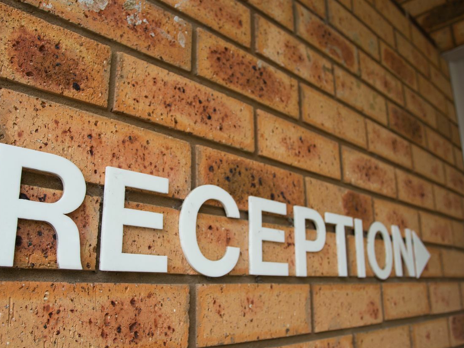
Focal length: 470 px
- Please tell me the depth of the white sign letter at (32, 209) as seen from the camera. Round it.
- 40 centimeters
